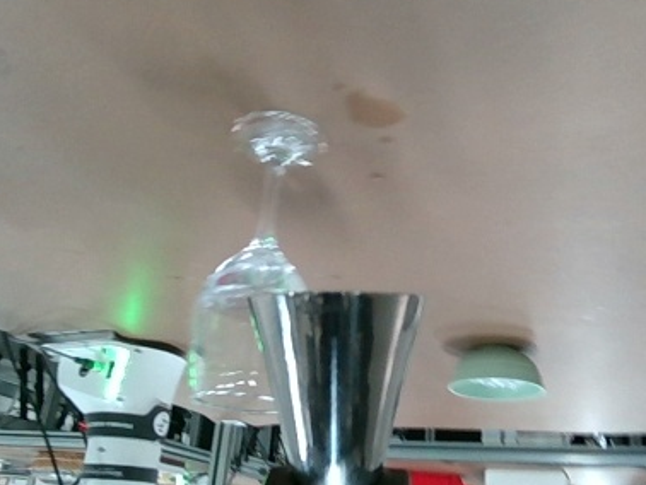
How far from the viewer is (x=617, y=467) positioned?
197.3 centimetres

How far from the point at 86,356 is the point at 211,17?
0.79 metres

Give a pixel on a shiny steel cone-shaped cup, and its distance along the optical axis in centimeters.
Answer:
[335, 373], 13.6 centimeters

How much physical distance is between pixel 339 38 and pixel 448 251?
0.30 meters

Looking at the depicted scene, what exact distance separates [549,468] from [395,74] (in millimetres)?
2065

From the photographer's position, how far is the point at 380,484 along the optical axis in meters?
0.15

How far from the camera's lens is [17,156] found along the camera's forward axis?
0.56m

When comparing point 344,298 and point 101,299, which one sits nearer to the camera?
point 344,298

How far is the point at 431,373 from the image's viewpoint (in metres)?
1.09

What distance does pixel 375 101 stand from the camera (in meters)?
0.44

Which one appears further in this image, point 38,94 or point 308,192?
point 308,192

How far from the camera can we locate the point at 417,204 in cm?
56.3

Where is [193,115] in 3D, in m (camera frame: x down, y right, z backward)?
(-0.089, -0.089, -0.480)

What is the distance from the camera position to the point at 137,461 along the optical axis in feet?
3.27

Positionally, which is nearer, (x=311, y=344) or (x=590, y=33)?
(x=311, y=344)

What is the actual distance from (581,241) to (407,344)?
504mm

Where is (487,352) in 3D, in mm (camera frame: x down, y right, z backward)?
(152, 228, -894)

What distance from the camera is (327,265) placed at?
2.315 ft
